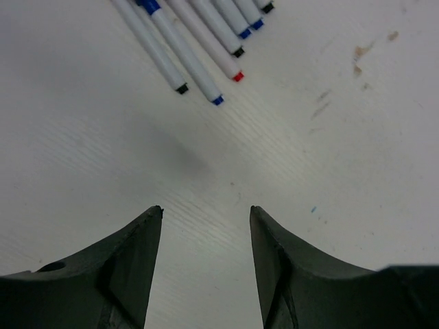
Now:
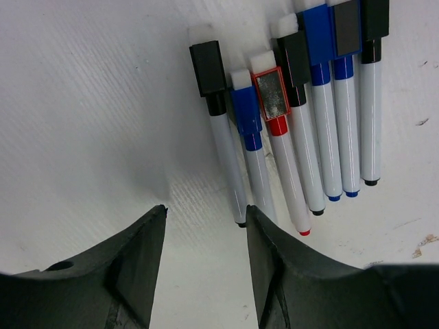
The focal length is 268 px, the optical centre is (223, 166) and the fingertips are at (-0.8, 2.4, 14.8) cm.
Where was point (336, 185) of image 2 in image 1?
[238, 19]
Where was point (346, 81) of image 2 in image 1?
out of view
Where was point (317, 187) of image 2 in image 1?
[225, 28]
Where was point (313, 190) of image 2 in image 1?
[222, 31]
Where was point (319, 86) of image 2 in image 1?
out of view
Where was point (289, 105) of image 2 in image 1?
out of view
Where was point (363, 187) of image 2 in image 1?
[264, 15]
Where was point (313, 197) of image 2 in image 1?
[225, 38]
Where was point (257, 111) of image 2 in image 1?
out of view
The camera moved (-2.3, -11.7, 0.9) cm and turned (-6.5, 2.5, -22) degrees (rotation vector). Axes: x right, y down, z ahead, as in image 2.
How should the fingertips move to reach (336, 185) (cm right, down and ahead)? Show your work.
Same point in image 1: (238, 19)
Lens distortion: small
Corrected for the turn = (238, 19) rotated by (6.5, -2.5, 22) degrees = (291, -6)
Disparity in y = -6 − 185 = -191 px
Pixels from centre = -6 − 166 = -172 px
Depth = (focal length × move down − pixels from centre × move ahead) ÷ disparity = (268 × (-11.7) − (-172) × 0.9) ÷ (-191) = (-3135.6 − (-154.8)) ÷ (-191) = -2980.8 ÷ (-191) = 15.6 cm
Right of the camera = (x − centre x) × depth ÷ focal length = (336 − 223) × 15.6 ÷ 268 = 6.6 cm
Down from the camera = (y − centre y) × depth ÷ focal length = (185 − 166) × 15.6 ÷ 268 = 1.1 cm
From the fingertips = (right, down, depth) − fingertips = (6.6, 1.1, 15.6) − (-0.8, 2.4, 14.8) = (7.4, -1.3, 0.8) cm
Between the fingers? no
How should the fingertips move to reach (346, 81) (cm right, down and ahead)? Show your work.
Same point in image 1: out of view, so can't triangulate
Depth ≈ 13.2 cm
Right of the camera = (x − centre x) × depth ÷ focal length = (346 − 223) × 13.2 ÷ 268 = 6.1 cm
Down from the camera = (y − centre y) × depth ÷ focal length = (81 − 166) × 13.2 ÷ 268 = -4.2 cm
From the fingertips = (right, down, depth) − fingertips = (6.1, -4.2, 13.2) − (-0.8, 2.4, 14.8) = (6.9, -6.6, -1.6) cm
Between the fingers? no
